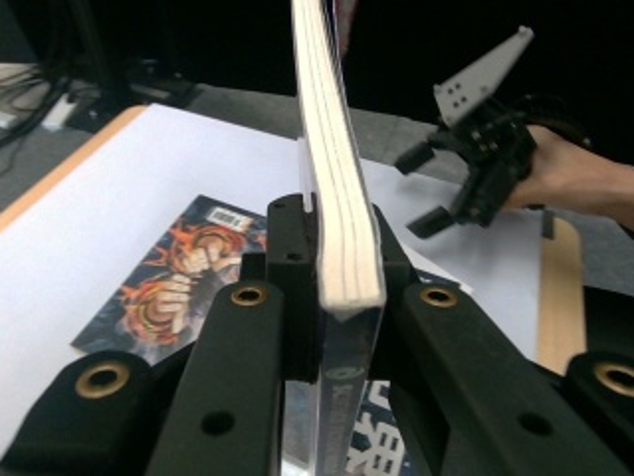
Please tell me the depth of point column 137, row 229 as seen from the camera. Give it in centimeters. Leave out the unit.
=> 42.4
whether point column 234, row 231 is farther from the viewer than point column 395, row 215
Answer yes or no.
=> no
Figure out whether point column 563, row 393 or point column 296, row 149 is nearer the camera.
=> point column 563, row 393
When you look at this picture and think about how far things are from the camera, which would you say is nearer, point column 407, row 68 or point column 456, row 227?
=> point column 456, row 227
